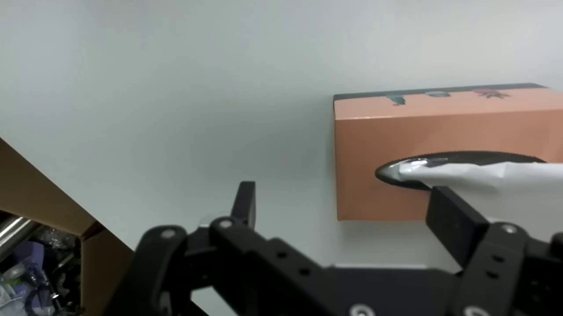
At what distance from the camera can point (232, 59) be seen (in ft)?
1.385

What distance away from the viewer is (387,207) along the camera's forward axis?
337 millimetres

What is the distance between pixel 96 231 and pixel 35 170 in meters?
0.322

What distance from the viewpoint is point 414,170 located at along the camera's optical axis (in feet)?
1.001

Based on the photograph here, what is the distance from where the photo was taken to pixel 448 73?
1.305ft

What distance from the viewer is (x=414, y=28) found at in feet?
1.258

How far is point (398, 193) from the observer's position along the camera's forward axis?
32.9 cm

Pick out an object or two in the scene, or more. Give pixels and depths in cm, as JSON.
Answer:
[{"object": "cardboard box", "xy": [106, 268], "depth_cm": 104.9}]

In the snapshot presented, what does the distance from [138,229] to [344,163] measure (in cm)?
40.3

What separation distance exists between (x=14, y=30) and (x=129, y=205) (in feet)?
0.961

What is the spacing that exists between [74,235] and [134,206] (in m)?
0.549

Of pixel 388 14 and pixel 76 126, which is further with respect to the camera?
pixel 76 126

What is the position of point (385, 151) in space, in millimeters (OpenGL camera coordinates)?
(100, 8, -314)

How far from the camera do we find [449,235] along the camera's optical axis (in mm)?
141

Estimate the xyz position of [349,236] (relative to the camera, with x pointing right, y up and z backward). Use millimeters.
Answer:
(105, -122, -509)

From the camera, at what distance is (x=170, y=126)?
0.470m

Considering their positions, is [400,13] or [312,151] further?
[312,151]

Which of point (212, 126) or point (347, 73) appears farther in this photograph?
point (212, 126)
